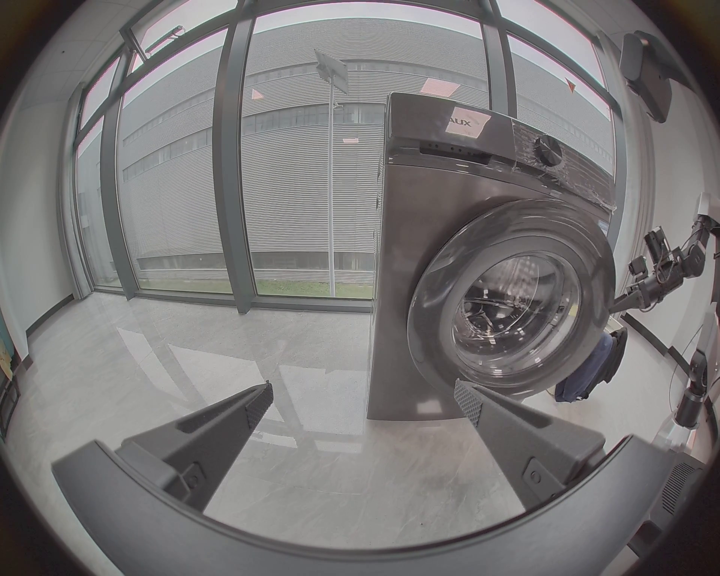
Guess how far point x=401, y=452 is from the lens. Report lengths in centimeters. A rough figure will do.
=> 48 centimeters
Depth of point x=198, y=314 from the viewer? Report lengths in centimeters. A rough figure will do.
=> 110 centimeters
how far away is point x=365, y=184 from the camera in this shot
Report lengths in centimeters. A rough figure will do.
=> 95 centimeters
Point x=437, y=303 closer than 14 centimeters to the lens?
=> no
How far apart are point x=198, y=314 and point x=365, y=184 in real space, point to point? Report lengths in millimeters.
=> 1349 millimeters
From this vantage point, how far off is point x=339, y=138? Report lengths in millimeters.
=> 844 millimeters
